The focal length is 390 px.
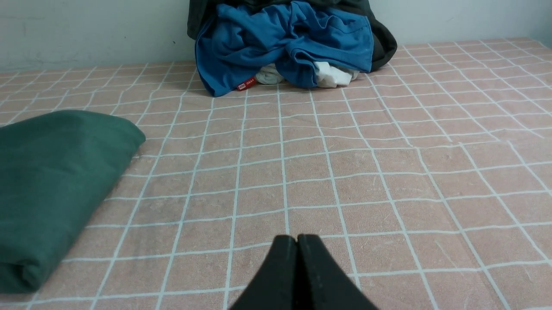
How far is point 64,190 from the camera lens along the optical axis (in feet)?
1.106

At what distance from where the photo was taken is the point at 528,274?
0.941 ft

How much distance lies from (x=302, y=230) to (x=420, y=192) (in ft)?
0.404

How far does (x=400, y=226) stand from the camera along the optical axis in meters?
0.335

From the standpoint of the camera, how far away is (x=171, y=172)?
0.427 meters

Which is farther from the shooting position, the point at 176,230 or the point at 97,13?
the point at 97,13

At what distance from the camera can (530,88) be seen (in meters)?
0.547

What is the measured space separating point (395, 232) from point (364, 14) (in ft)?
1.301

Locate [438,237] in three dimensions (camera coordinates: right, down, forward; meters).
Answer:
(0.127, 0.063, 0.324)

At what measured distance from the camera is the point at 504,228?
0.327 metres

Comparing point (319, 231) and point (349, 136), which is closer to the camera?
point (319, 231)

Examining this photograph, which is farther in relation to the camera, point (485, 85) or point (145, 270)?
point (485, 85)

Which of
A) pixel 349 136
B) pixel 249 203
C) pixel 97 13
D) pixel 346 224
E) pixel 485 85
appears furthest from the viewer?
pixel 97 13

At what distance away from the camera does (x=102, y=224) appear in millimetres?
360

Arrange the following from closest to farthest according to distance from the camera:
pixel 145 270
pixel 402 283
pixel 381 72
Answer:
pixel 402 283 → pixel 145 270 → pixel 381 72

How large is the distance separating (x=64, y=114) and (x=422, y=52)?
22.54 inches

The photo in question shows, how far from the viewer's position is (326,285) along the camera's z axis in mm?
85

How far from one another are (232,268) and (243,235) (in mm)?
37

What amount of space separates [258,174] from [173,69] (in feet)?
1.244

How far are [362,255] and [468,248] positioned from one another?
0.279 ft

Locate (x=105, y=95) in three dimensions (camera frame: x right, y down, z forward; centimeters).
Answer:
(-27.6, -10.4, 60.8)

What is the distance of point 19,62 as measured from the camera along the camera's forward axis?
744mm

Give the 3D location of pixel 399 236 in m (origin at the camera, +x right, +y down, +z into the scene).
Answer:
(0.095, 0.062, 0.325)
